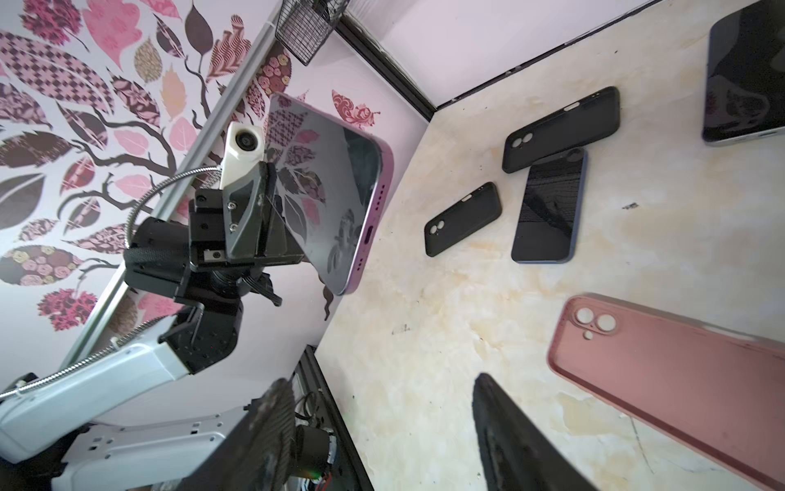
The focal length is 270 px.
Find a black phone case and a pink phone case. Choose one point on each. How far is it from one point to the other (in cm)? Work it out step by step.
Black phone case: at (570, 128), depth ≈ 37.3 cm
Pink phone case: at (696, 377), depth ≈ 19.2 cm
Difference across the image ≈ 23.1 cm
Depth difference = 37.3 - 19.2 = 18.1 cm
Straight-line distance = √(difference across the image² + depth difference²) = √(23.1² + 18.1²) = 29.3 cm
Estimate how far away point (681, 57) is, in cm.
30.3
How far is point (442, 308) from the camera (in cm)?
41.5
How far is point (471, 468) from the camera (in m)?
0.280
